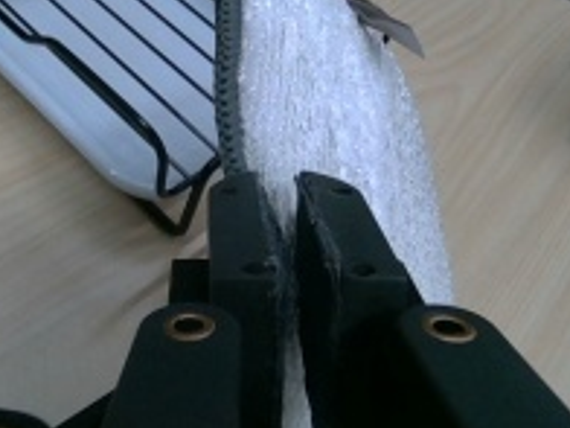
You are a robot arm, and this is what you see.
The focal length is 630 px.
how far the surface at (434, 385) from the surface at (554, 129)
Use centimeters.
36.2 cm

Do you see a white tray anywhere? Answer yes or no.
Yes

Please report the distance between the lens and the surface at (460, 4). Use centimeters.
45.4 cm

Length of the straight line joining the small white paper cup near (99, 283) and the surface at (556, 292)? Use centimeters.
I don't see any small white paper cup in this image.

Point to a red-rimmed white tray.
This photo doesn't show any red-rimmed white tray.

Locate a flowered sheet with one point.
I can't spot any flowered sheet.

